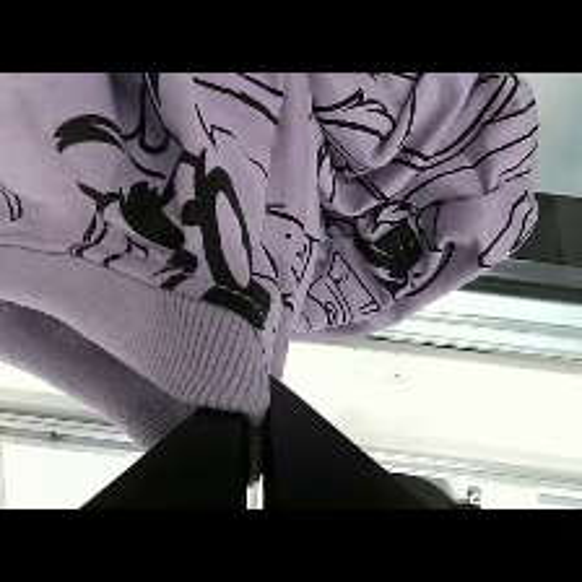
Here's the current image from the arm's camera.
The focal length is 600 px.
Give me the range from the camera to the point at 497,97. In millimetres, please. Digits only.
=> 301
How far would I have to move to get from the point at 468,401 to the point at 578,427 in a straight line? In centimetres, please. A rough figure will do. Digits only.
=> 9
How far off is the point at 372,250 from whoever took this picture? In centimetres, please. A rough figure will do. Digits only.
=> 35
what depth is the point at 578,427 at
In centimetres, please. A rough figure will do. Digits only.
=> 49
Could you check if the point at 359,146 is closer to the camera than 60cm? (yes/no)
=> Yes
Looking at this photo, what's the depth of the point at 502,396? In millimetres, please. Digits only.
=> 480
